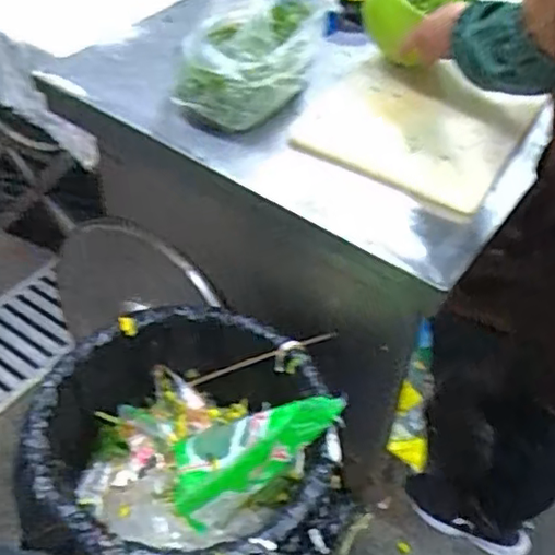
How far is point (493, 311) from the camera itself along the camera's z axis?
146.6cm

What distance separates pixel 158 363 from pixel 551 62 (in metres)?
0.808

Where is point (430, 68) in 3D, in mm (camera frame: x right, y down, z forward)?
(252, -343, 1167)

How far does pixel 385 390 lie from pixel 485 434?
449 millimetres

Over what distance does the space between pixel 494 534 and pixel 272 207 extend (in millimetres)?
837

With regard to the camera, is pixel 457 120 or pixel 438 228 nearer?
pixel 438 228

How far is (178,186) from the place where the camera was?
1.169 meters

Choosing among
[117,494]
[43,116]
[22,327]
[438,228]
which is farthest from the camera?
[22,327]

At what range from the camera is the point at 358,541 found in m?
1.470

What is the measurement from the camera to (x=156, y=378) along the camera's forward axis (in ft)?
4.240

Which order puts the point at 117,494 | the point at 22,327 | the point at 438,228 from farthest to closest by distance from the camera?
the point at 22,327 → the point at 117,494 → the point at 438,228

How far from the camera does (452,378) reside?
5.126ft

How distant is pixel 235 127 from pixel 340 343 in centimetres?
38.4

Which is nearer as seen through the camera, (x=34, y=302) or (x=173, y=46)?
(x=173, y=46)

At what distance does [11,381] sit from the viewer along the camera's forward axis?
1706 mm

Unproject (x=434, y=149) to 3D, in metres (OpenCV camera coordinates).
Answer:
(0.232, -0.190, 1.052)

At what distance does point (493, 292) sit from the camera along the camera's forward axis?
4.758 feet

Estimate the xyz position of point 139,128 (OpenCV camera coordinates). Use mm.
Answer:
(-216, -233, 1110)

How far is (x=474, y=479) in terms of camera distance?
4.904 feet

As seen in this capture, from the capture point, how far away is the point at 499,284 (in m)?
1.425

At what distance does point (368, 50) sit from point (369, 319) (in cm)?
52.9

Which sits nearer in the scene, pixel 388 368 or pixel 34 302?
pixel 388 368

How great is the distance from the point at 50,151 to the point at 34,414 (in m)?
0.800
